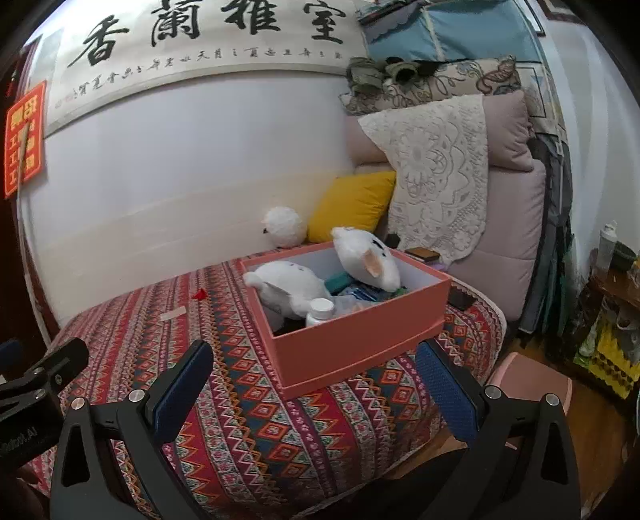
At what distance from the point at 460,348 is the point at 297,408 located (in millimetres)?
356

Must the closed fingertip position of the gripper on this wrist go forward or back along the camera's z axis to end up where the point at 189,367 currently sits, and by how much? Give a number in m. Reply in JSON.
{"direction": "back", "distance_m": 0.046}

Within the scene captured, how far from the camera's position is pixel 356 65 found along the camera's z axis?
794 millimetres

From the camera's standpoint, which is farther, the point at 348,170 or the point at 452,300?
the point at 348,170

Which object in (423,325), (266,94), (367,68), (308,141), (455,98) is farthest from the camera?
(308,141)

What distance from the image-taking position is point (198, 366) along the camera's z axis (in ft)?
0.296

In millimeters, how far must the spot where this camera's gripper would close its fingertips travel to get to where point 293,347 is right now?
194

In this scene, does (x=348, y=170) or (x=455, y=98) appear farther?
(x=348, y=170)

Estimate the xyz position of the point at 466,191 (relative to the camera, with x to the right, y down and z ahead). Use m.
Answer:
(0.449, -0.233, 0.602)

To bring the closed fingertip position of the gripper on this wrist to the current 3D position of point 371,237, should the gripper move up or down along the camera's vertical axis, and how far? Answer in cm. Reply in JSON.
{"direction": "up", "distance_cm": 10.4}

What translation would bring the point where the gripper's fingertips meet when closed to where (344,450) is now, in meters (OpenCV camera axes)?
(0.042, 0.224, 0.156)

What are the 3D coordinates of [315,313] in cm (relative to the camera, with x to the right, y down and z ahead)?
(0.2, 7.0, 39.3)

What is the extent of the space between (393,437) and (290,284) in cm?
32.0

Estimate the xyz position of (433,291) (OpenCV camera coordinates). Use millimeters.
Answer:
(207, 37, 397)

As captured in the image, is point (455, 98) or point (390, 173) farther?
point (390, 173)

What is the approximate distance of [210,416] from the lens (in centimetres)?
32.3

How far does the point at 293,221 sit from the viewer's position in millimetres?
1041

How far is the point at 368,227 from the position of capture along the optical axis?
920mm

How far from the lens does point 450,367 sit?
0.082 m

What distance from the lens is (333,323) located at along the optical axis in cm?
32.1

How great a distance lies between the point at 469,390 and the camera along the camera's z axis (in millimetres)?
66

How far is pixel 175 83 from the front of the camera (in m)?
0.681

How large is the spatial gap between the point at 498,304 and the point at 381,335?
51.3cm

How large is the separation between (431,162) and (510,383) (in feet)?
2.319

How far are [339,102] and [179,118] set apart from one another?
0.771 meters

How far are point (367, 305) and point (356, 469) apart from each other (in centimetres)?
29.0

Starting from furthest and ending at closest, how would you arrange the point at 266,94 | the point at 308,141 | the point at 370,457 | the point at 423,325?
the point at 308,141
the point at 266,94
the point at 423,325
the point at 370,457
